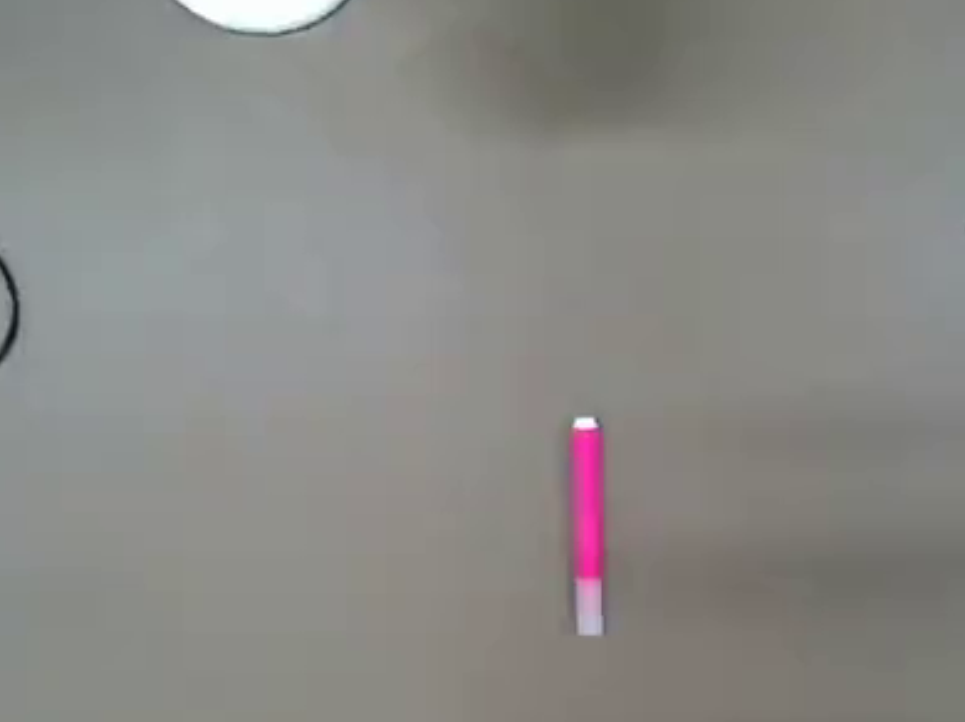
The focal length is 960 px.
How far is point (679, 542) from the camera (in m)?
0.584
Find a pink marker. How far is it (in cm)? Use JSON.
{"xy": [585, 428], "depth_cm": 56.9}
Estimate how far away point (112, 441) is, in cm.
57.3
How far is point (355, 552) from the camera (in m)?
0.585
